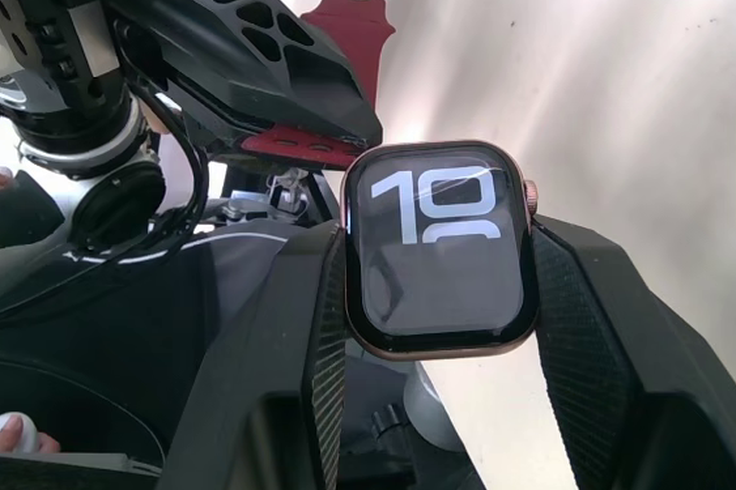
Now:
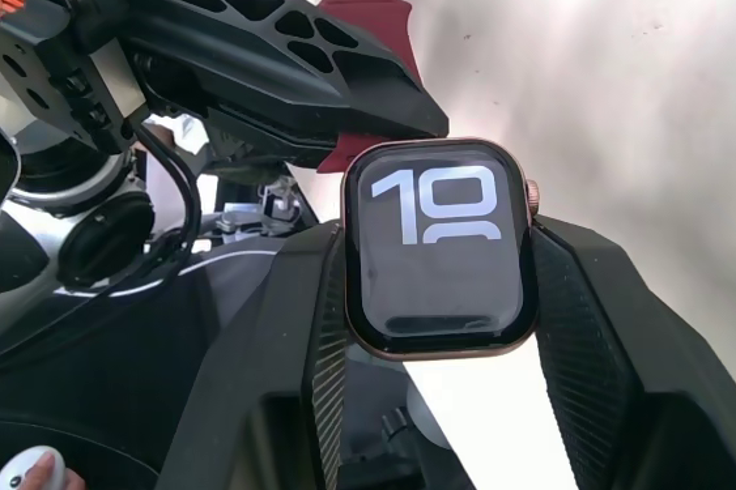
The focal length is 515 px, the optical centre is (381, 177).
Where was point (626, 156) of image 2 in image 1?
[654, 149]
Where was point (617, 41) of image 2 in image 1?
[654, 36]
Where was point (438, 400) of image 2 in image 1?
[442, 386]
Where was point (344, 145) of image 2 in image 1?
moved
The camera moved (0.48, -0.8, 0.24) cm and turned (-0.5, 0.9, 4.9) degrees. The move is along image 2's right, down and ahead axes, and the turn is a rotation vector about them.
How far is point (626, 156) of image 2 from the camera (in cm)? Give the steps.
Match in image 1: (654, 149)
Lens distortion: small
Corrected for the turn = (654, 149) rotated by (0.5, -0.9, -4.9) degrees = (640, 122)
Disparity in y = 122 - 156 = -34 px
Pixels from centre = 122 - 177 = -55 px
Depth = (focal length * move down - pixels from centre * move ahead) / disparity = (515 * (-0.8) - (-55) * 0.24) / (-34) = (-412 - (-13.2)) / (-34) = -398.8 / (-34) = 11.7 cm
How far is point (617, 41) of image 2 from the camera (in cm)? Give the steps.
Match in image 1: (654, 36)
Lens distortion: small
Corrected for the turn = (654, 36) rotated by (0.5, -0.9, -4.9) degrees = (631, 10)
Disparity in y = 10 - 41 = -31 px
Pixels from centre = 10 - 177 = -167 px
Depth = (focal length * move down - pixels from centre * move ahead) / disparity = (515 * (-0.8) - (-167) * 0.24) / (-31) = (-412 - (-40.08)) / (-31) = -371.92 / (-31) = 12.0 cm
